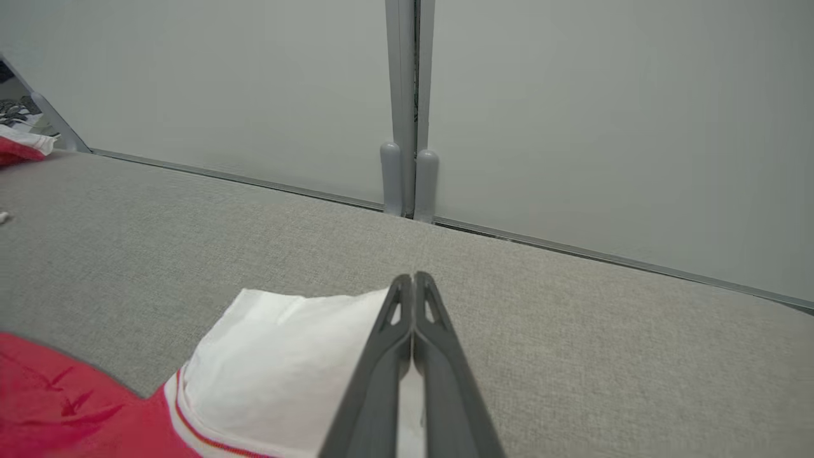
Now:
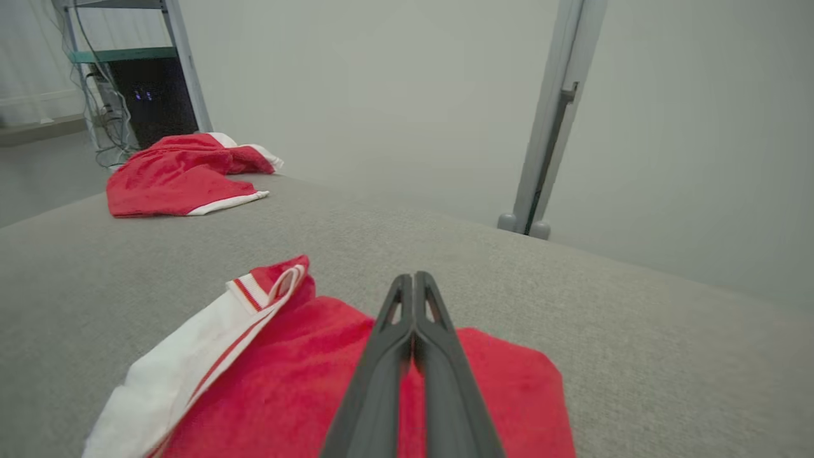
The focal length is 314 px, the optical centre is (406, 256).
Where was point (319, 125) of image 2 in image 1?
[133, 50]
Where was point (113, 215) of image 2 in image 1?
out of view
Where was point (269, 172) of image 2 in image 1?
[39, 157]
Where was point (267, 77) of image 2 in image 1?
out of view
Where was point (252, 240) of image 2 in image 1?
out of view
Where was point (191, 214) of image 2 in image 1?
out of view
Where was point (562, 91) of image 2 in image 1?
out of view
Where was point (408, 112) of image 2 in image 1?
[231, 21]
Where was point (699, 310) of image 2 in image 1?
[510, 335]
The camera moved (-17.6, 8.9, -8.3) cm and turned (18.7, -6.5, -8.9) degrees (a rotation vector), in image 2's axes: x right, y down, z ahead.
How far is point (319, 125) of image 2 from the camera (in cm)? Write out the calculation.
Same point in image 1: (133, 50)
Lens distortion: too large to triangulate
Depth ≈ 83.6 cm
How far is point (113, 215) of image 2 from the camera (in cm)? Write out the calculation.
Same point in image 1: out of view, so can't triangulate
Depth ≈ 35.9 cm
